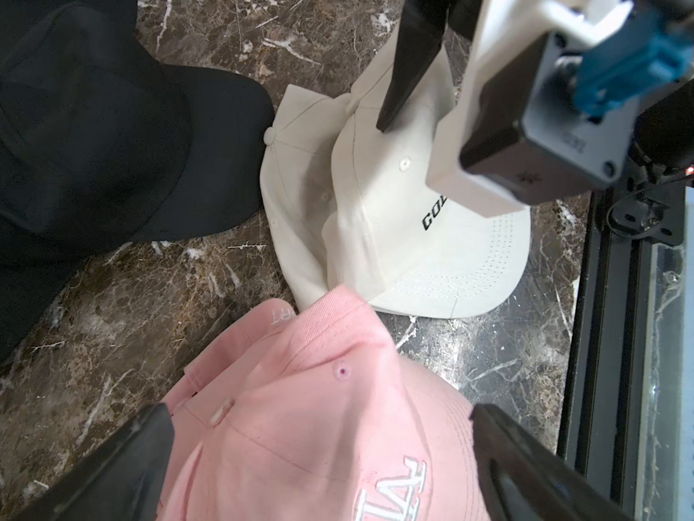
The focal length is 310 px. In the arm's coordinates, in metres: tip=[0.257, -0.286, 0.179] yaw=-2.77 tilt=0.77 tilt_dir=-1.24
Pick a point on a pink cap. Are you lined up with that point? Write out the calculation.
Pink cap: at (292, 350)
Spot straight below the gripper: (315, 396)
Offset right in the picture ≈ -0.011 m
Offset up in the picture ≈ 0.018 m
Picture right, in the arm's axes = (cos(yaw), sin(yaw)) = (cos(-2.77), sin(-2.77)) = (-0.932, -0.363)
Picture up, in the arm's axes = (-sin(yaw), cos(yaw)) = (0.363, -0.932)
Move = offset right * picture right + offset up * picture up = -0.011 * (-0.932, -0.363) + 0.018 * (0.363, -0.932) = (0.017, -0.013) m
Goal = tip + move = (0.257, -0.286) + (0.017, -0.013) = (0.274, -0.299) m
Distance to move = sqrt(0.017^2 + (-0.013)^2) = 0.021 m
Lined up (within 0.02 m)? 0.021 >= 0.02, so no
